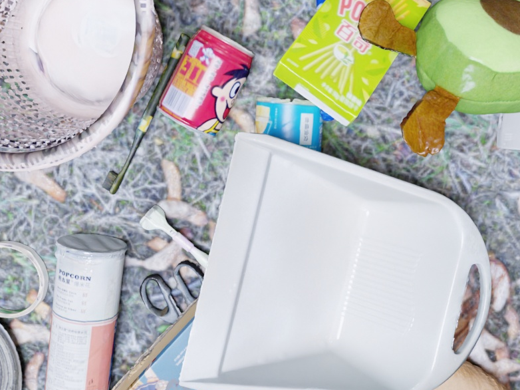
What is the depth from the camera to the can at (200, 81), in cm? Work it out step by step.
Edge pixels: (229, 38), (186, 126)
Actual span parallel to the image plane ≈ 9.7 cm
Span in pixels = sqrt((229 - 186)^2 + (126 - 38)^2) = 98 px
Focal length ≈ 610 px
Distance from the camera = focal length * actual span / span in pixels = 610 * 9.7 / 98 = 60.4 cm
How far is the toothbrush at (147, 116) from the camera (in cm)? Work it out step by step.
Edge pixels: (186, 34), (107, 191)
Actual span parallel to the image plane ≈ 18.4 cm
Span in pixels = sqrt((186 - 107)^2 + (191 - 34)^2) = 176 px
Distance from the camera = focal length * actual span / span in pixels = 610 * 18.4 / 176 = 63.8 cm
